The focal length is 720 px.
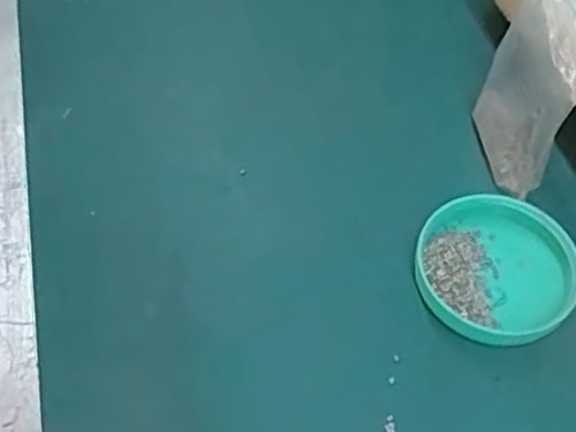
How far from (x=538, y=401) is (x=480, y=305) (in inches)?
1.66

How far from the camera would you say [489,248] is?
320mm

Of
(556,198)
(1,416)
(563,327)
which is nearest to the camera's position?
(1,416)

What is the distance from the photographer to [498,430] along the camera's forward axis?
278 mm

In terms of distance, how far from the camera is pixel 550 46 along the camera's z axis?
29.5cm

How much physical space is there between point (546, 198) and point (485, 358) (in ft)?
0.295

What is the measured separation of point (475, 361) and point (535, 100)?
4.48 inches

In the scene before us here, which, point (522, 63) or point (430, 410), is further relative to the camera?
point (522, 63)

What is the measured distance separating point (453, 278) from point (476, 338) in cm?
2.7

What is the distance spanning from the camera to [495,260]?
0.317 m

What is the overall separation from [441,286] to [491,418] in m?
0.055

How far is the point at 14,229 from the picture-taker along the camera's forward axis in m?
0.319

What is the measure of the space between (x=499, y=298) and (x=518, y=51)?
10.9cm

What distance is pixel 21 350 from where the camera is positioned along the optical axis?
28.8 centimetres

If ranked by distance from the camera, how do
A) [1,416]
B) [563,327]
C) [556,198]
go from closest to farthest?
[1,416]
[563,327]
[556,198]

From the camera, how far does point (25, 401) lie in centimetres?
27.7

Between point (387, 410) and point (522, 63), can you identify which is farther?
point (522, 63)

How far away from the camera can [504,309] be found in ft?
0.998

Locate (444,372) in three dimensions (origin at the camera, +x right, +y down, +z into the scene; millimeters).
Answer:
(61, 62, 289)

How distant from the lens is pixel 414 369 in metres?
0.290

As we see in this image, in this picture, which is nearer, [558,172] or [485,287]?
[485,287]

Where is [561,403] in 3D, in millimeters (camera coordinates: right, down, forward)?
(106, 73, 286)

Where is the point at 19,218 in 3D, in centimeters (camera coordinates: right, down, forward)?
(-12.1, 0.1, 32.1)
